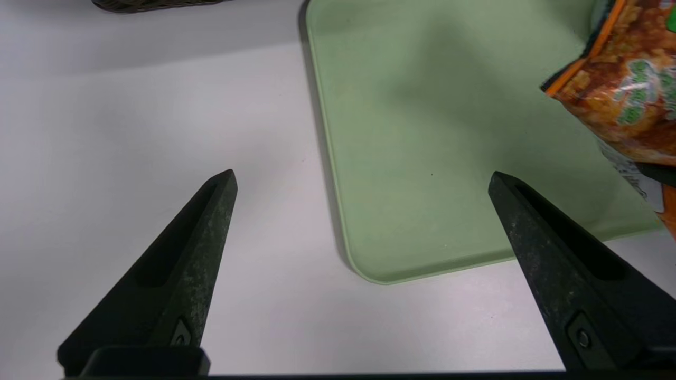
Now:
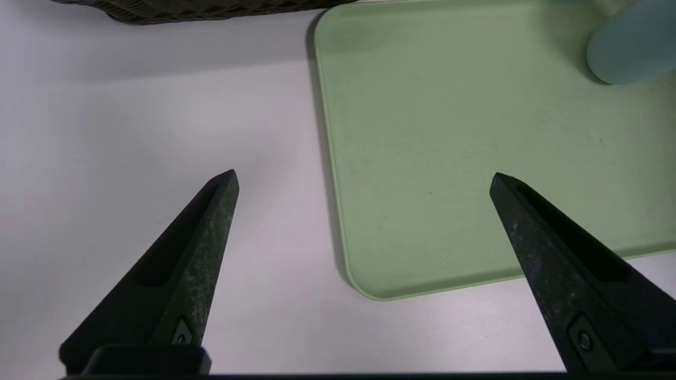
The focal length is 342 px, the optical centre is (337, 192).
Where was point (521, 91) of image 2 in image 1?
[523, 65]
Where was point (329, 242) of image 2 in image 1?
[330, 228]
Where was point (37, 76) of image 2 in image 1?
[28, 70]
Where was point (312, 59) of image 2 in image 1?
[305, 41]
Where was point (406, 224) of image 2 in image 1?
[408, 207]
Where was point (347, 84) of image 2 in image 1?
[342, 65]
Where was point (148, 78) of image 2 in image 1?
[139, 68]
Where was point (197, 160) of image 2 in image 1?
[193, 149]
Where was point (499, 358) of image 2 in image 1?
[506, 339]
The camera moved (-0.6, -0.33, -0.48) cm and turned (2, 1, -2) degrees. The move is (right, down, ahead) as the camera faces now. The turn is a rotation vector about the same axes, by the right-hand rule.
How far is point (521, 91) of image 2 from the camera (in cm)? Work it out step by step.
Same point in image 1: (523, 65)
Lens distortion: small
With the camera's turn undone = (523, 65) rotated by (-2, -1, 2) degrees = (517, 86)
Shift in y = 86 - 91 = -5 px, too small to triangulate
Depth ~ 33.1 cm
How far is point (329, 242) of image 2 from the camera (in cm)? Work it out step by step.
Same point in image 1: (330, 228)
Lens distortion: small
With the camera's turn undone = (330, 228) rotated by (-2, -1, 2) degrees = (323, 240)
Shift in x = 323 - 329 = -6 px, too small to triangulate
Depth ~ 30.3 cm
